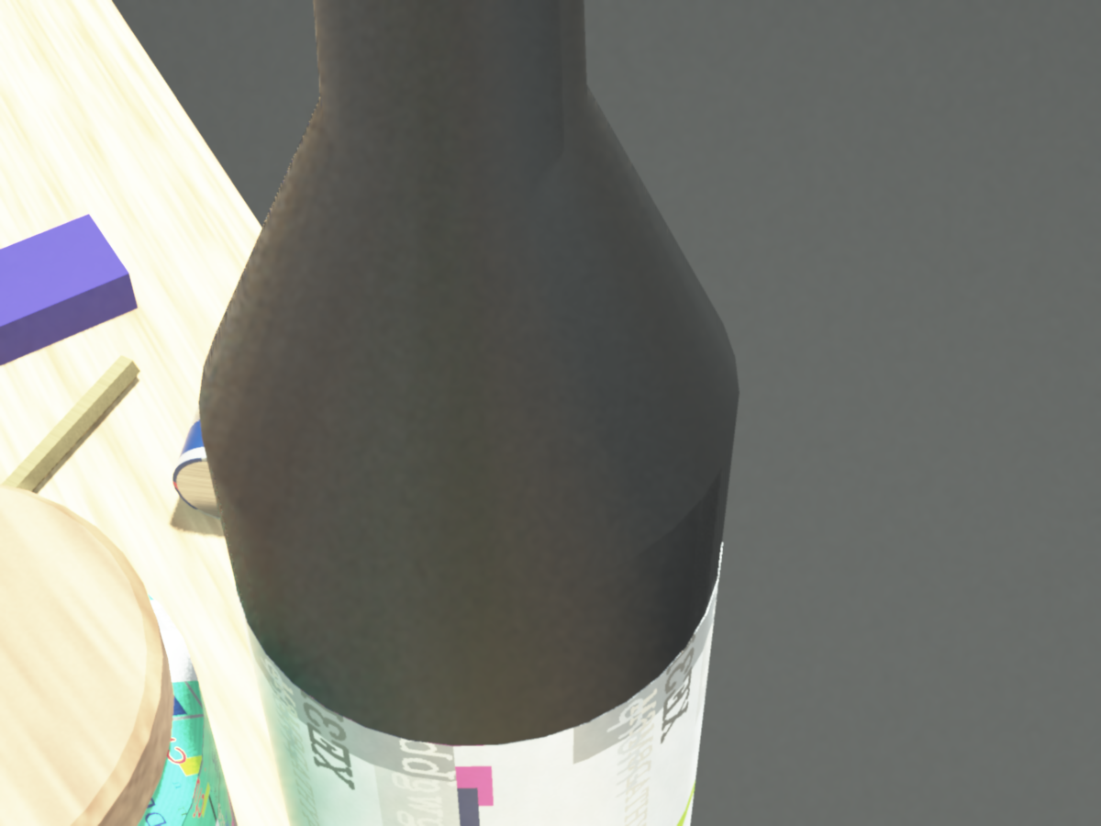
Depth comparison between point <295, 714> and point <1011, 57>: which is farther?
point <1011, 57>

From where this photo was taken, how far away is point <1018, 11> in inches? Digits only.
62.2

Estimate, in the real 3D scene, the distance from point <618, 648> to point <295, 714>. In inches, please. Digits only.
2.1

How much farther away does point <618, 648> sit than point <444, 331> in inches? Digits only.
1.4

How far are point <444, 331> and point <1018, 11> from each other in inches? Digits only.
57.4

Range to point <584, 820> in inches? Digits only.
11.5

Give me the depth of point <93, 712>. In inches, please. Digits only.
10.6

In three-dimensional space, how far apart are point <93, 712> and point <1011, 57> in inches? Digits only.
54.7

